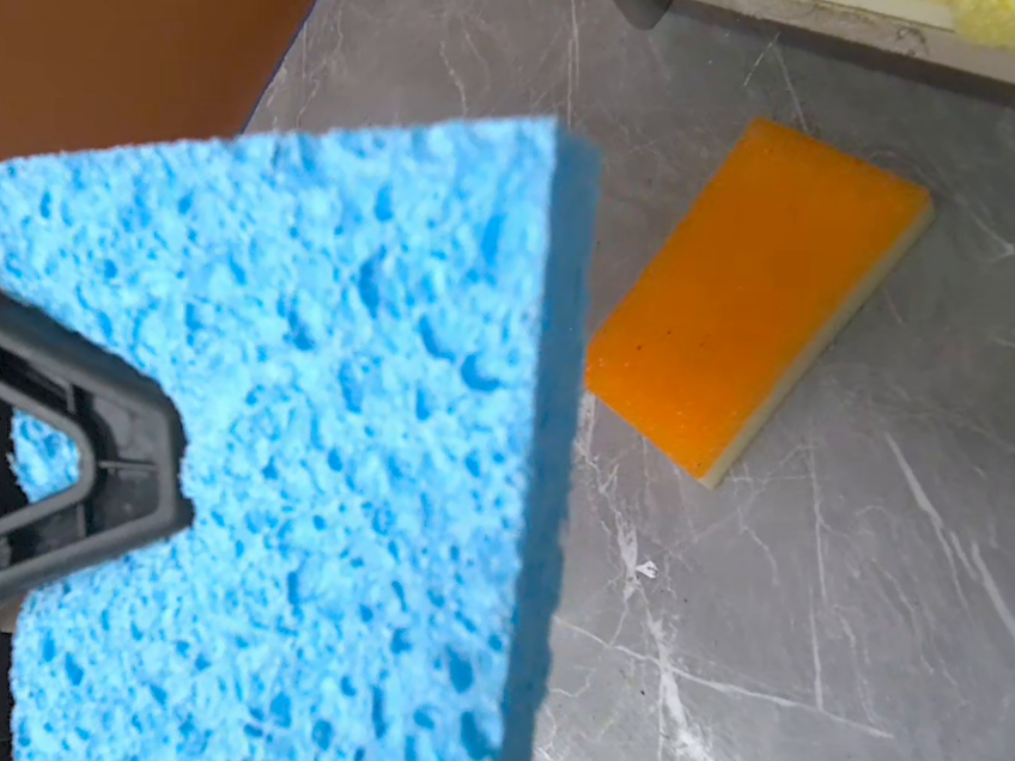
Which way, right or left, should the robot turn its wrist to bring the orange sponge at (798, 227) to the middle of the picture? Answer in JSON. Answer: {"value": "right"}
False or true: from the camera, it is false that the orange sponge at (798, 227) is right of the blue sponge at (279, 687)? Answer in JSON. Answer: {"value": "false"}
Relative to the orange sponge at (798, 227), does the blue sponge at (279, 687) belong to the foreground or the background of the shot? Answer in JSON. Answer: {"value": "the foreground"}
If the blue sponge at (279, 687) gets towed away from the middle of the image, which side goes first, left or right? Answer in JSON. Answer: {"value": "left"}
